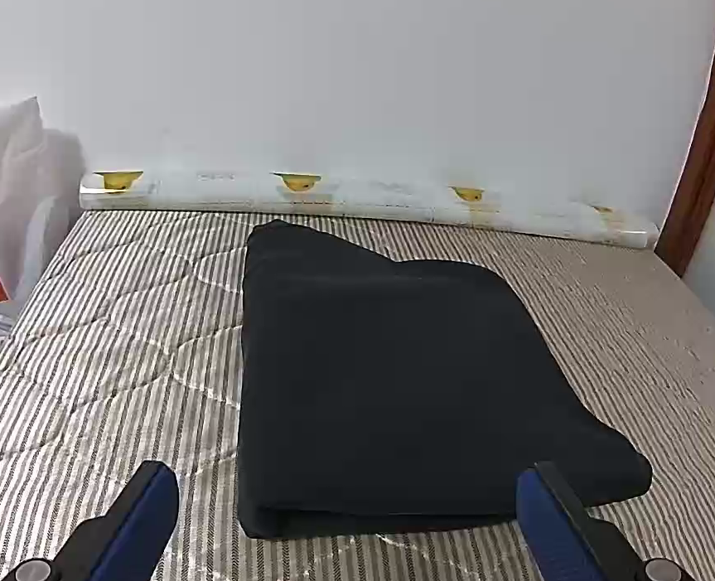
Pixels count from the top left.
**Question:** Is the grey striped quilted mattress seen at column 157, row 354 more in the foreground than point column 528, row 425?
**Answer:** No.

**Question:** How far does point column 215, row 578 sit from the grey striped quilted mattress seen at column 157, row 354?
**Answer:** 0.22 metres.

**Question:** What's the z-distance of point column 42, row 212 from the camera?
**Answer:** 0.59 metres.

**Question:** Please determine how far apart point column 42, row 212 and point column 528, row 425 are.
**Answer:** 0.64 metres.

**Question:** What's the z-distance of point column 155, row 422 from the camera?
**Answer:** 0.36 metres.

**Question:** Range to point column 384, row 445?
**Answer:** 0.29 metres.

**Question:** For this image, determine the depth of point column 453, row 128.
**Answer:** 0.71 metres.

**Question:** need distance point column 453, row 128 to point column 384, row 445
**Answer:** 0.55 metres.

